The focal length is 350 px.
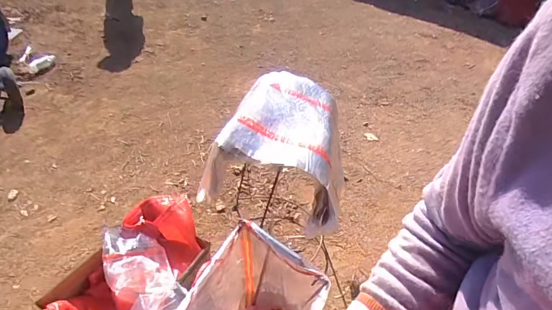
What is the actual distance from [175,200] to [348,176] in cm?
96.4

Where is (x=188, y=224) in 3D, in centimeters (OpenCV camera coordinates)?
(-27.8, 22.3, 111.9)

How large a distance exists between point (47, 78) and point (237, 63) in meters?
1.25

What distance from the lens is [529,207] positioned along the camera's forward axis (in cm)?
17.8

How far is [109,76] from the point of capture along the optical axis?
7.333 feet

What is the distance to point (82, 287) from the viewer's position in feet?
3.35

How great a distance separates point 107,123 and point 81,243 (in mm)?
797

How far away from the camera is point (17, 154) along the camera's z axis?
170.9 cm

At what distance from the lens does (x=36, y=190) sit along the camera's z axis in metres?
1.57

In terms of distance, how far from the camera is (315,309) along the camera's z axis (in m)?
0.65

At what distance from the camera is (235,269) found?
761 millimetres

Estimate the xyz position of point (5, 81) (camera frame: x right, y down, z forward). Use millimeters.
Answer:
(-1487, -406, 1923)

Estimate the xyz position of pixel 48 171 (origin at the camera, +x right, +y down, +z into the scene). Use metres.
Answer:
(-1.072, 0.077, 1.648)

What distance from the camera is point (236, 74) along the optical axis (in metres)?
2.52

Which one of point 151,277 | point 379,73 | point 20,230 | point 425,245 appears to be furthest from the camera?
point 379,73

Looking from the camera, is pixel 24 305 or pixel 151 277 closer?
pixel 151 277

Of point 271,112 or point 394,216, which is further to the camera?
point 394,216

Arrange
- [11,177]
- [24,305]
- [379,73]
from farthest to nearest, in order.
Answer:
1. [379,73]
2. [11,177]
3. [24,305]

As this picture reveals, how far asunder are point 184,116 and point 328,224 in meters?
1.32

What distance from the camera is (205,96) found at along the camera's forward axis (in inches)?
88.56

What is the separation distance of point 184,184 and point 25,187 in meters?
0.69

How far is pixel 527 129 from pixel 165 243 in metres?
1.13

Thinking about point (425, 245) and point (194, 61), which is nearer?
point (425, 245)
